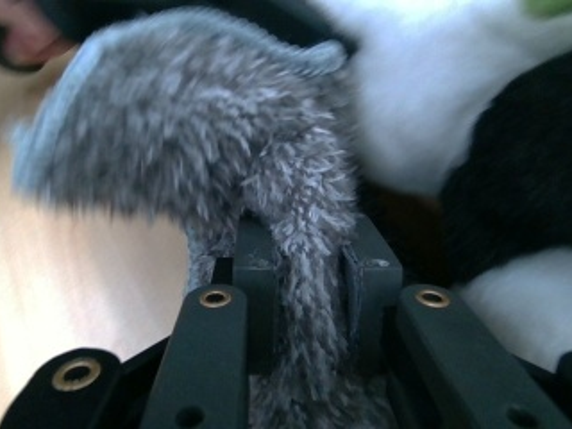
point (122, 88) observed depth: 8.7 cm
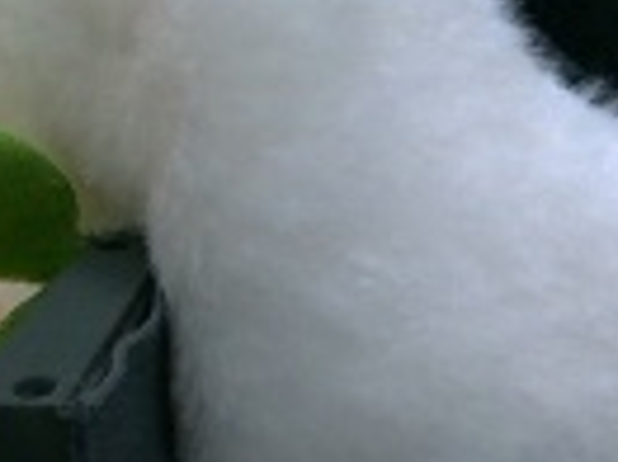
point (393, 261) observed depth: 8.4 cm
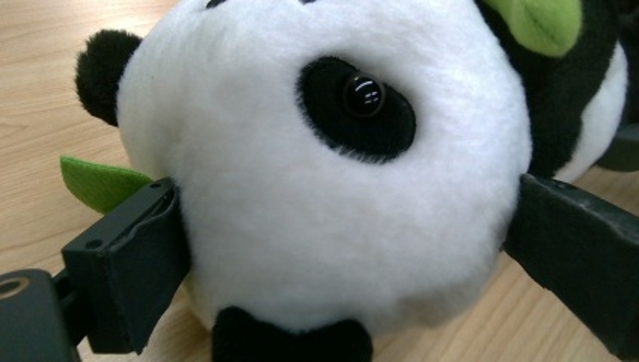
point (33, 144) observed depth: 14.9 cm
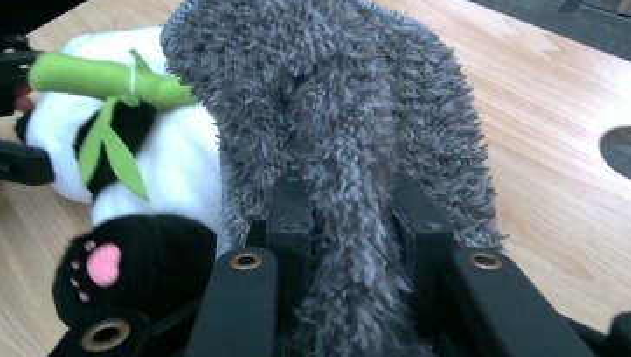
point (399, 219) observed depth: 8.2 cm
